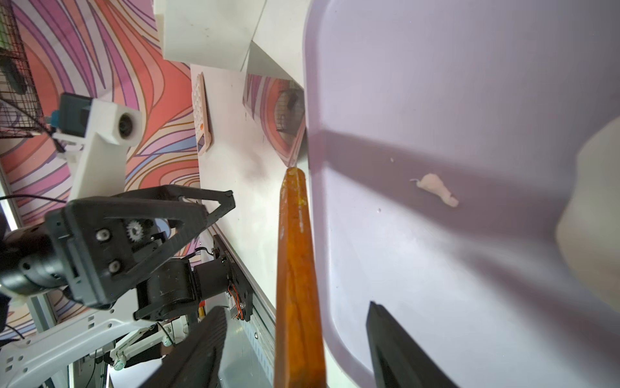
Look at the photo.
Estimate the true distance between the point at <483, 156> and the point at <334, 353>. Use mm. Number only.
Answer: 180
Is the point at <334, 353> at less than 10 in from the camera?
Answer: Yes.
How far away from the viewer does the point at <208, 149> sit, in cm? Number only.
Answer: 48.2
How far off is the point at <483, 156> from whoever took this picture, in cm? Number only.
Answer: 9.7
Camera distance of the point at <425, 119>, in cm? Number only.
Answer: 11.5
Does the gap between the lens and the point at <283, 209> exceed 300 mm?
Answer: No.
